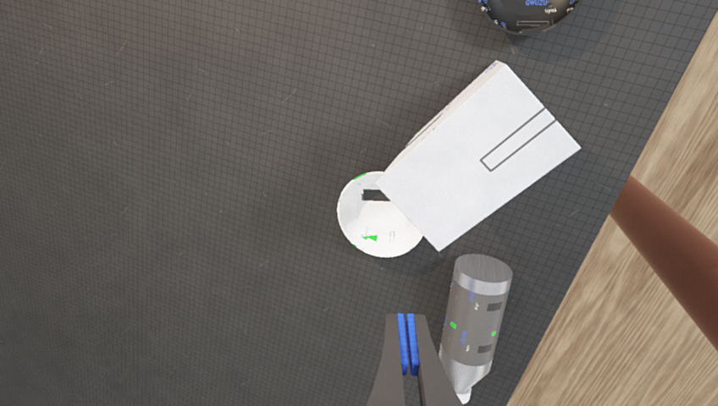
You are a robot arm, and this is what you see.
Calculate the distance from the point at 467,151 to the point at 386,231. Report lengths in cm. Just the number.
24.5
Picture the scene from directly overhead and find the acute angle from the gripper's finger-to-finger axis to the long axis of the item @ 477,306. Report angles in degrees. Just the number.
87
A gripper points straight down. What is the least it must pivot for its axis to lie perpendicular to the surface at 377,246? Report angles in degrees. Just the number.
54
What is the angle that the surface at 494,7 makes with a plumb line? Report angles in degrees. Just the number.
52
